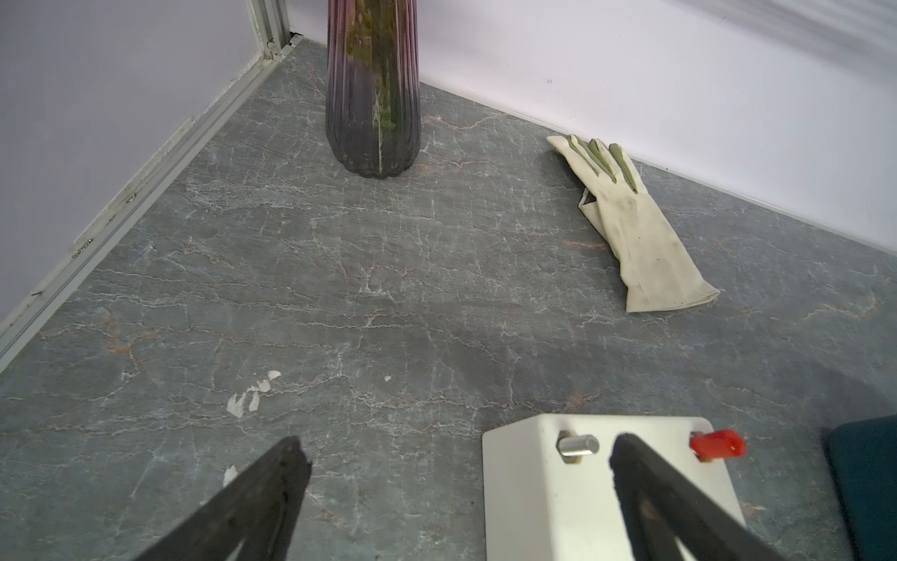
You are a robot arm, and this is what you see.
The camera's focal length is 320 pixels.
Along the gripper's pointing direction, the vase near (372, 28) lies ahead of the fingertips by 25 cm.
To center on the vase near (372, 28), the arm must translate left.
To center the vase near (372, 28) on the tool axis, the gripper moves 6 cm left and 14 cm up.
